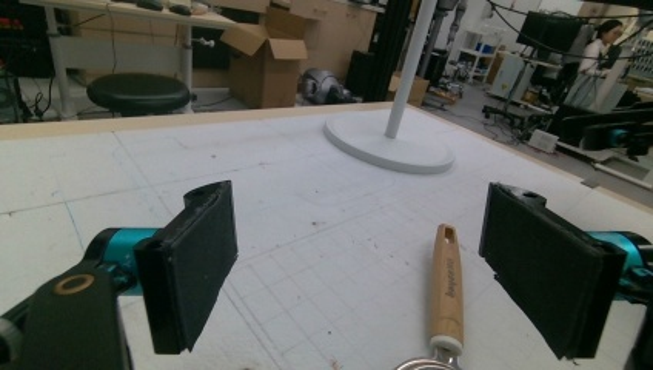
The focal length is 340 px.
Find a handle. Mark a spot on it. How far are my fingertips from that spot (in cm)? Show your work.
Where the fingertips would meet: at (355, 207), depth ≈ 11.4 cm
Handle: at (447, 273), depth ≈ 25.1 cm
Forward = object depth - fingertip depth = 25.1 - 11.4 = 13.7 cm
Right of the fingertips ≈ 8.1 cm
Down from the fingertips ≈ 5.9 cm
Distance = √(forward² + right² + down²) = √(13.7² + 8.1² + 5.9²) = 17.0 cm
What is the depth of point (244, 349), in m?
0.193
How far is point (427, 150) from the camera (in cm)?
51.1
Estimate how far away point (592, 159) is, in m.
2.936
